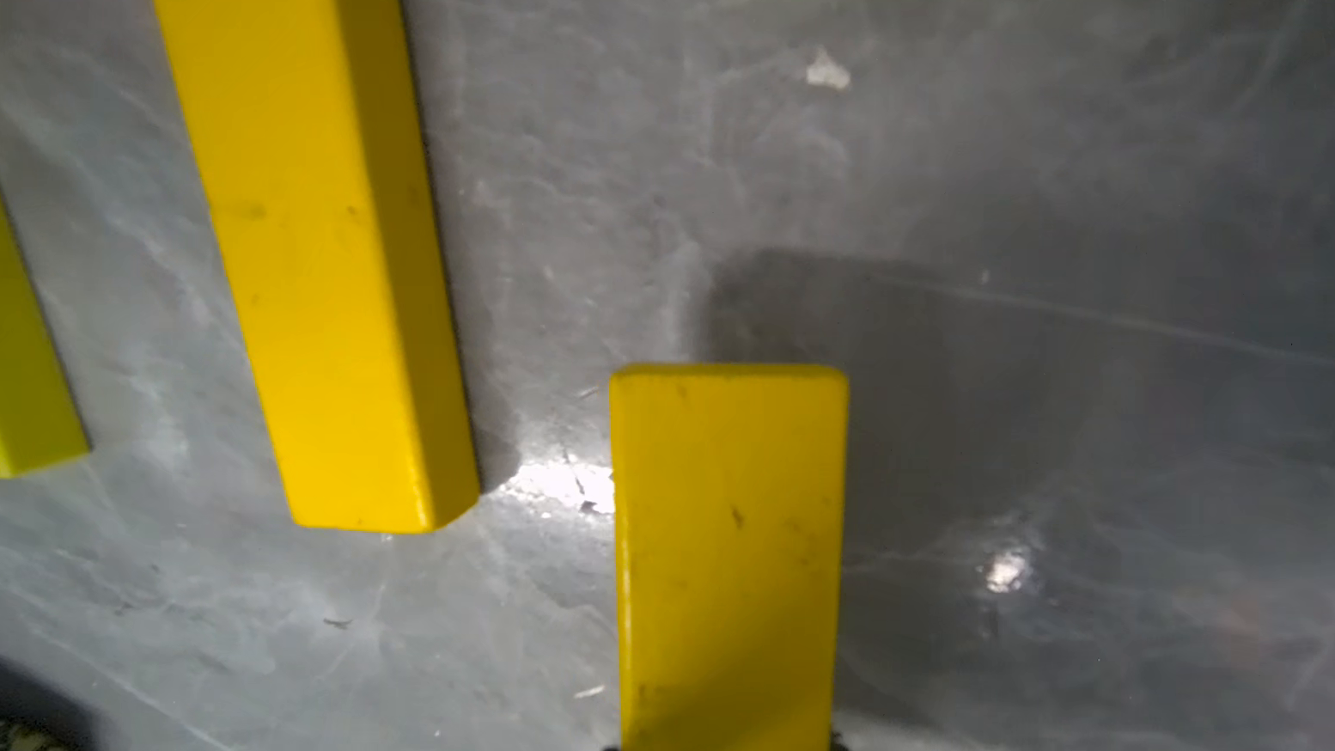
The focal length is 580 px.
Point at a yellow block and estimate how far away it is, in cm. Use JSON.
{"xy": [283, 27], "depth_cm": 7.7}
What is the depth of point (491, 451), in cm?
10.8
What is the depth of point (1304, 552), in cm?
8.5
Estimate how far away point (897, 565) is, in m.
0.099
